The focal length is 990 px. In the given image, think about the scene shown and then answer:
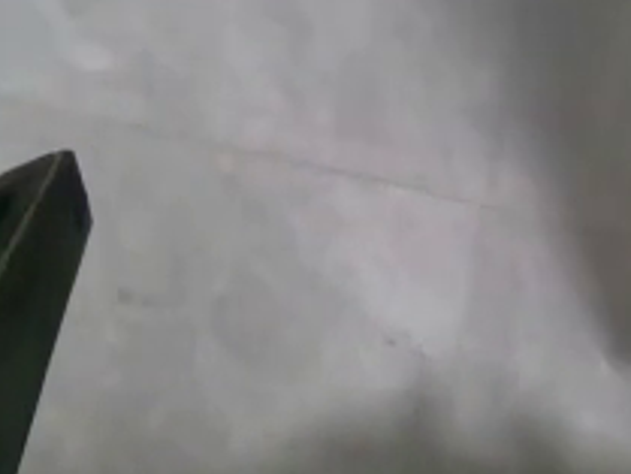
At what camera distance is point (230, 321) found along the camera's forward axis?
0.769 m

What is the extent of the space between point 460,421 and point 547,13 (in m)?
0.342

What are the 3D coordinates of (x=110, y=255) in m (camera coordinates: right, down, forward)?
(-0.157, 0.015, 0.768)

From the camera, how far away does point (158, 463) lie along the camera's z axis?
0.755 metres

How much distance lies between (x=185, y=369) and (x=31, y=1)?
0.316 meters

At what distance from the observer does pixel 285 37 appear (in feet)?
2.606

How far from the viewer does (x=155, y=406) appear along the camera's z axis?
0.760 meters

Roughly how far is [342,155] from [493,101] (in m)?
0.132

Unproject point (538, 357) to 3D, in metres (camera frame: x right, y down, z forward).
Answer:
(0.179, 0.098, 0.774)

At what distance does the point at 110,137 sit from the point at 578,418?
43.2 centimetres

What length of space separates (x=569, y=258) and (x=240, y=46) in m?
0.316

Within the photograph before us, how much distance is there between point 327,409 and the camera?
0.765 meters

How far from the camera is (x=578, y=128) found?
2.607 ft

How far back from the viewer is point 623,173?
79.2 cm

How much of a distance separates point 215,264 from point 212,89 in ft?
0.459

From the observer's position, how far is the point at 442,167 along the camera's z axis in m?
0.788

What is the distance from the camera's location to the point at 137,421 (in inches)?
29.85

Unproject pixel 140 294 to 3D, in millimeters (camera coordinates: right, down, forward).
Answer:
(-134, 45, 769)
